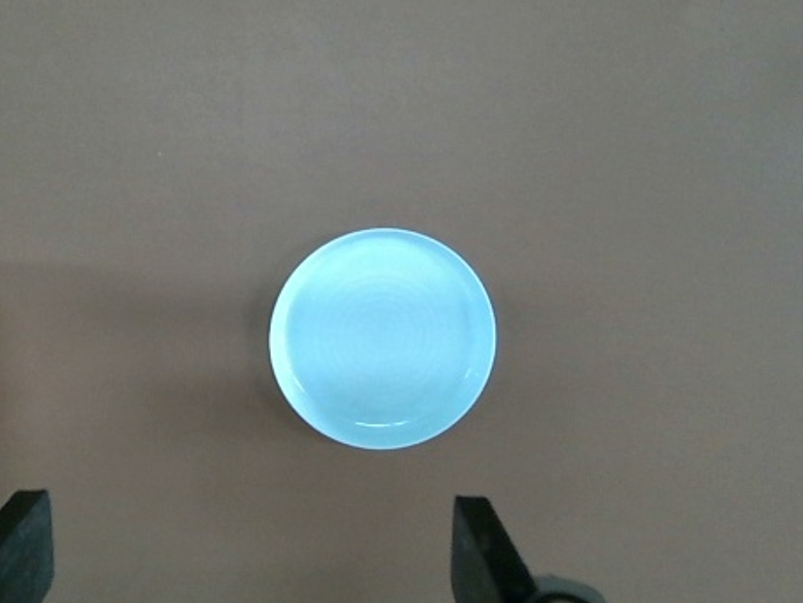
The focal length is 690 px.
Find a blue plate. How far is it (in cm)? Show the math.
Location: (382, 320)
Edges: (269, 338), (494, 338)
Span in pixels = 494 - 269 = 225 px
Real span ≈ 18.3 cm
Depth = focal length × real span / span in pixels = 690 × 18.3 / 225 = 56.1 cm
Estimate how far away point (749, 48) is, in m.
0.54
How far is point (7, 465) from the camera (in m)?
0.58
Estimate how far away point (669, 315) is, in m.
0.57
